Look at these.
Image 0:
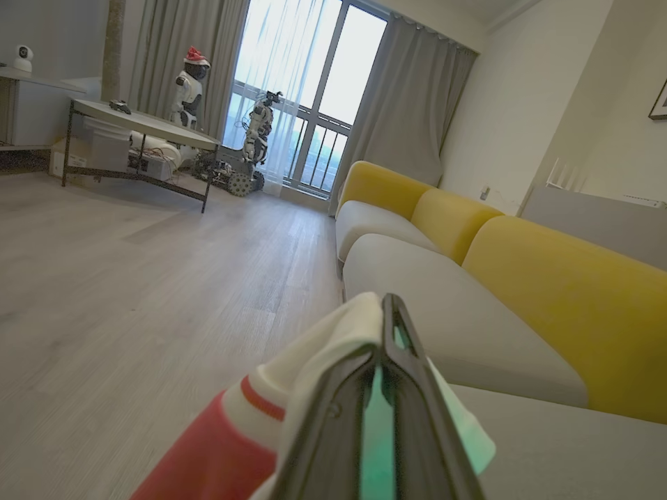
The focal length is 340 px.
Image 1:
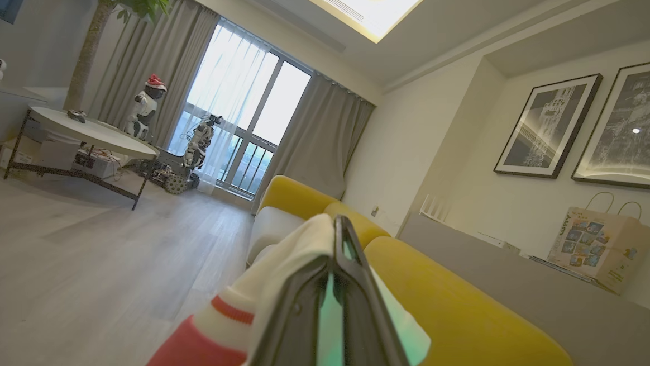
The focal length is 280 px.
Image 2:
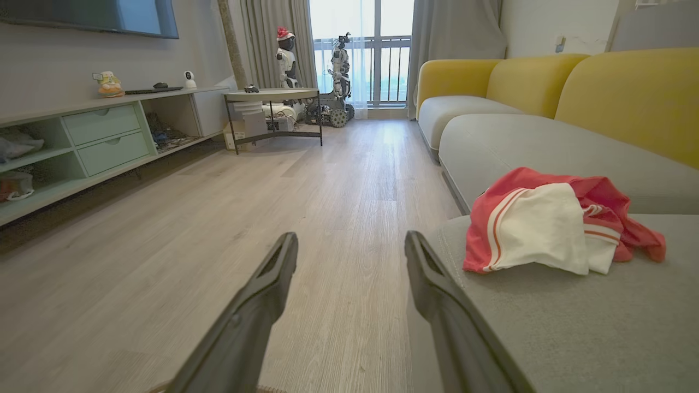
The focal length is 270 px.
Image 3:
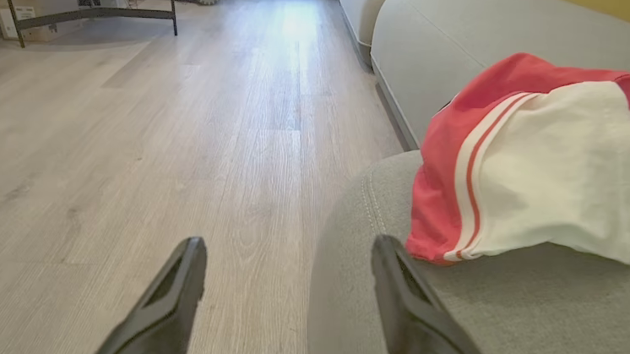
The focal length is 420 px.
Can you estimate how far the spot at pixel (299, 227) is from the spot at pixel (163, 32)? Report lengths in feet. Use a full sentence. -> The straight-line distance between the spot at pixel (163, 32) and the spot at pixel (299, 227) is 5.9 feet.
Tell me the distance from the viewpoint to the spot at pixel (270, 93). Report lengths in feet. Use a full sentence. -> The camera sees the spot at pixel (270, 93) at a depth of 5.0 feet.
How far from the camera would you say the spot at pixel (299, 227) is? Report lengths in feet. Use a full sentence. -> Relative to the camera, the spot at pixel (299, 227) sits at a depth of 2.9 feet.
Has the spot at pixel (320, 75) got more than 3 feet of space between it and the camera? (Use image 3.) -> yes
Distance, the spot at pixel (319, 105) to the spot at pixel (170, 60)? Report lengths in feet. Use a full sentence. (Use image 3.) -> The segment joining the spot at pixel (319, 105) and the spot at pixel (170, 60) has a length of 2.6 feet.
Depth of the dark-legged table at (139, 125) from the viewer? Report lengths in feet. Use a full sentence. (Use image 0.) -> Measured from the camera, the dark-legged table at (139, 125) is 6.3 feet away.
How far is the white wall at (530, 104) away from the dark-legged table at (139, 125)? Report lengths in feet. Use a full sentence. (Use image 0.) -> The white wall at (530, 104) and the dark-legged table at (139, 125) are 7.8 feet apart.
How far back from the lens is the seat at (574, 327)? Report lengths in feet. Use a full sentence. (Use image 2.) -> Judging by eye, the seat at (574, 327) is 0.9 feet from the camera.
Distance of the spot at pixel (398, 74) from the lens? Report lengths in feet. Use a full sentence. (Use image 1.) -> The image puts the spot at pixel (398, 74) at a depth of 11.2 feet.
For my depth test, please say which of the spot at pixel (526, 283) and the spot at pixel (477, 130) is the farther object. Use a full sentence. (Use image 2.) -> For the spot at pixel (526, 283) versus the spot at pixel (477, 130), the deeper object is the spot at pixel (477, 130).
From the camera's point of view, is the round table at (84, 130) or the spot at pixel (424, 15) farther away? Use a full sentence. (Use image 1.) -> Comparing how far the spot at pixel (424, 15) and the round table at (84, 130) are from the camera, the farther is the spot at pixel (424, 15).
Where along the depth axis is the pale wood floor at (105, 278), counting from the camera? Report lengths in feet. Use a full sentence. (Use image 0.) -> The depth at the pale wood floor at (105, 278) is 4.3 feet.
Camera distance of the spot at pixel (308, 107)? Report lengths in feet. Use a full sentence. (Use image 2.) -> Looking through the camera, the spot at pixel (308, 107) is about 11.5 feet away.
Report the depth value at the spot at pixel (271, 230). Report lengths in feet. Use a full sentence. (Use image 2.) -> The distance from the camera to the spot at pixel (271, 230) is 3.8 feet.
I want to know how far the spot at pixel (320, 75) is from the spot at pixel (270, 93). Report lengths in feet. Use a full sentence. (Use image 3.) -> Measured in 3D, the distance from the spot at pixel (320, 75) to the spot at pixel (270, 93) is 0.9 feet.
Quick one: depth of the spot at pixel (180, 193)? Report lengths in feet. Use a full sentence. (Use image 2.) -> The distance between the lens and the spot at pixel (180, 193) is 5.2 feet.
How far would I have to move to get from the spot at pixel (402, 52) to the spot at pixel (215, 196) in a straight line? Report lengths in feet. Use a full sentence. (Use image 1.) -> Between the spot at pixel (402, 52) and the spot at pixel (215, 196), the distance is 9.3 feet.
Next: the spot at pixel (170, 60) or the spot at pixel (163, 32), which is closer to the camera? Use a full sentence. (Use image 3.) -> Of the two, the spot at pixel (170, 60) and the spot at pixel (163, 32), the one nearest the camera is the spot at pixel (170, 60).
